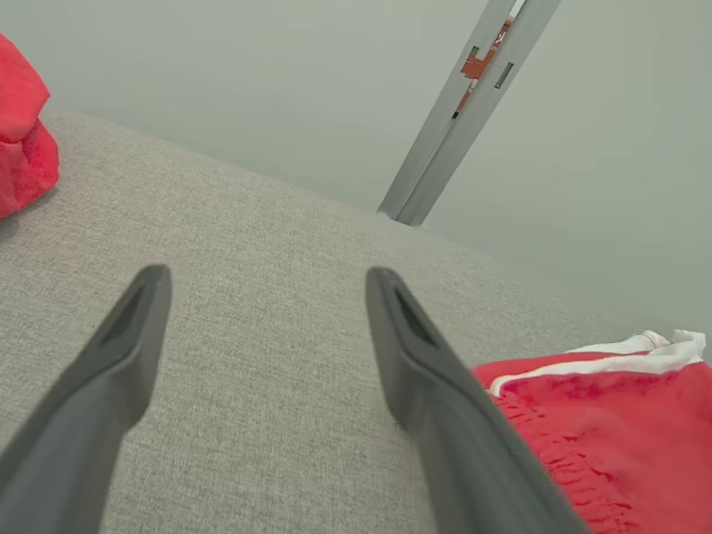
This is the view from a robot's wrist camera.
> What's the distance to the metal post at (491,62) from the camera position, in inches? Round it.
26
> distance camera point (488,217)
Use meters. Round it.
0.80
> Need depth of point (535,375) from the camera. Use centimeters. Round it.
29
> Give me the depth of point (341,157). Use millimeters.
724
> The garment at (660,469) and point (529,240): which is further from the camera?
point (529,240)
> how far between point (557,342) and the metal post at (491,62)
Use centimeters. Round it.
43
